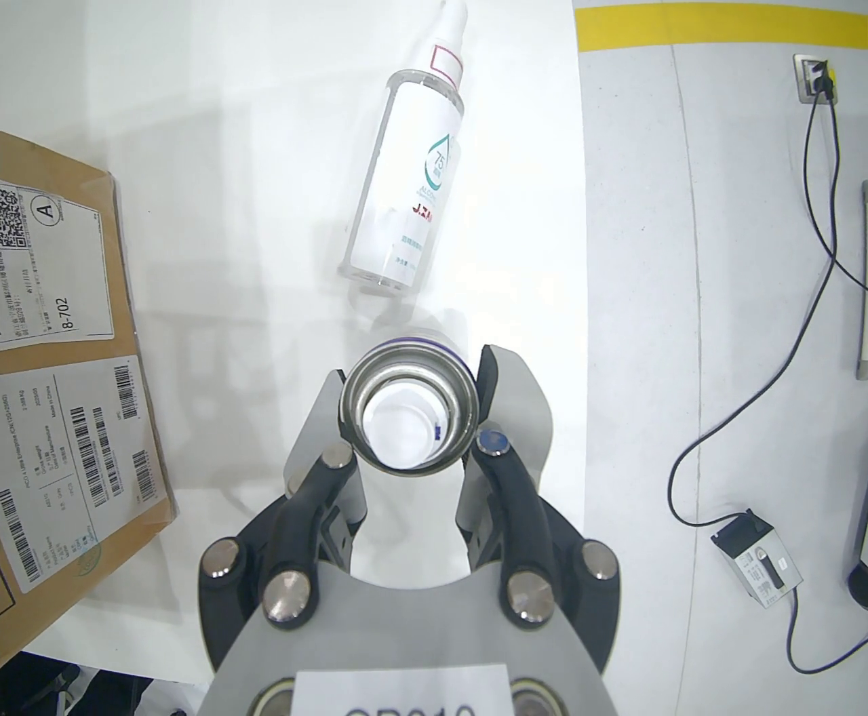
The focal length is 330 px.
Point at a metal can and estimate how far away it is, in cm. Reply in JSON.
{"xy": [408, 413], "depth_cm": 8.4}
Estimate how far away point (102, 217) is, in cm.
18.0
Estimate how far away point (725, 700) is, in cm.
87.6
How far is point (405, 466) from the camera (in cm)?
8.4
